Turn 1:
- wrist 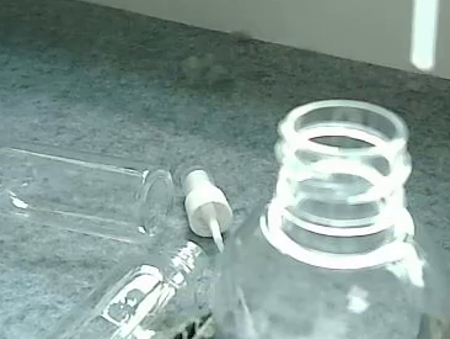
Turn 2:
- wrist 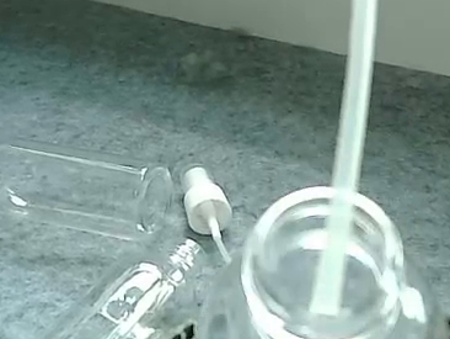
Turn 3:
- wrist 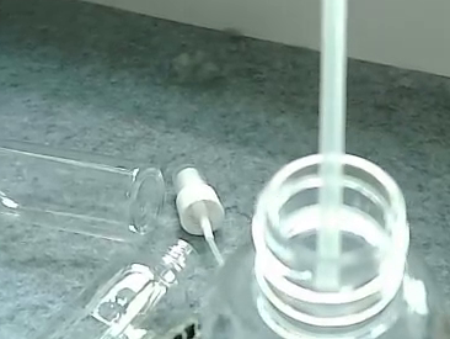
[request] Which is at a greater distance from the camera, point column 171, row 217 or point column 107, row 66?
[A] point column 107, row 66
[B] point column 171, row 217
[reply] A
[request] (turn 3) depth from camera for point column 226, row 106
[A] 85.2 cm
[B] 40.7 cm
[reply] B
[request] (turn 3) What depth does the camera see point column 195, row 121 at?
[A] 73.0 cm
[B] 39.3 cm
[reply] B
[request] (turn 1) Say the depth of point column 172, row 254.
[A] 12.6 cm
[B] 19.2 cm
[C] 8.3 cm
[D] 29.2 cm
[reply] D
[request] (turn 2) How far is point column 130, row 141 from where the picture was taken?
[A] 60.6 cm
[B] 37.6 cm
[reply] B
